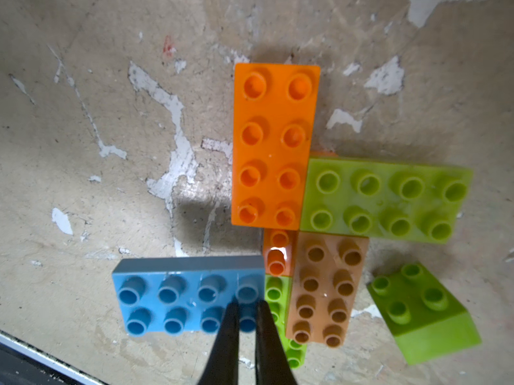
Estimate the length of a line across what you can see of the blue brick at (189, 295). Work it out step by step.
Physical size ≈ 3.2 cm
Edge pixels: (188, 257), (190, 330)
Apparent size = √((190 − 188)² + (330 − 257)²) = 73 px
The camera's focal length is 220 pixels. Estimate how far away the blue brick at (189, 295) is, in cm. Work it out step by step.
Depth = focal length × physical size ÷ apparent size = 220 × 3.2 ÷ 73 = 9.6 cm
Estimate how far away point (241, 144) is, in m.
0.089
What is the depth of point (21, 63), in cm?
10.8
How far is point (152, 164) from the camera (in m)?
0.118
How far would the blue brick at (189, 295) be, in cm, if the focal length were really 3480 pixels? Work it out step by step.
Depth = focal length × physical size ÷ apparent size = 3480 × 3.2 ÷ 73 = 152.5 cm
